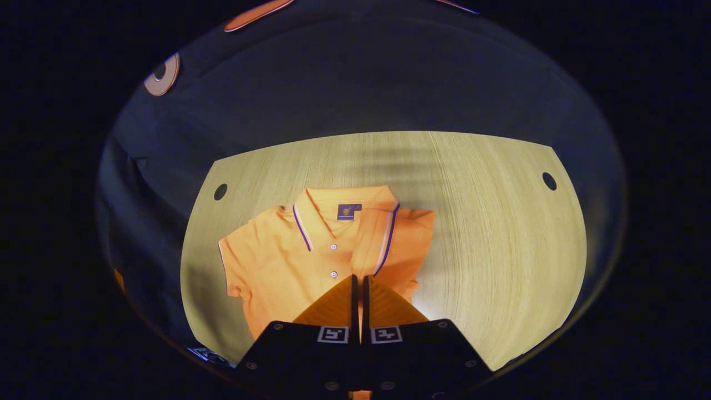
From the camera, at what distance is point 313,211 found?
306 millimetres

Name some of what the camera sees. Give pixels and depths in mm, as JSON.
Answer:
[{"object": "wooden table", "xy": [489, 244], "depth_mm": 218}, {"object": "orange polo shirt", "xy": [278, 266], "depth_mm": 265}]

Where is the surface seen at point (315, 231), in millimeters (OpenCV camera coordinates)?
(-68, 50, 290)

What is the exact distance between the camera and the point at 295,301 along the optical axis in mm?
230

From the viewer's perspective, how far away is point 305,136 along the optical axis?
15.53 inches

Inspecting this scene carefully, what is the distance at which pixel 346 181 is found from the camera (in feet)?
1.089

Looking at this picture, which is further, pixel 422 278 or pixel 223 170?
pixel 223 170

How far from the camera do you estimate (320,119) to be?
331 mm

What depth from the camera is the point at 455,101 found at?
0.770ft

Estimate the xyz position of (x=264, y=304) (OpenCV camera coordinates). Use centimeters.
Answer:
(-16.3, 20.0, 23.7)

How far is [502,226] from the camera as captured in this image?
225mm

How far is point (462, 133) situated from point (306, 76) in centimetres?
35.2

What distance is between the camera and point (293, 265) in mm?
261

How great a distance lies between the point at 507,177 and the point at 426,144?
19.8 centimetres

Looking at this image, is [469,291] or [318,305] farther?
[469,291]

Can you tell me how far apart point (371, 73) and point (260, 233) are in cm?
37.5

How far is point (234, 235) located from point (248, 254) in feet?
0.219

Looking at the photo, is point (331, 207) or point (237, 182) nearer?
point (331, 207)
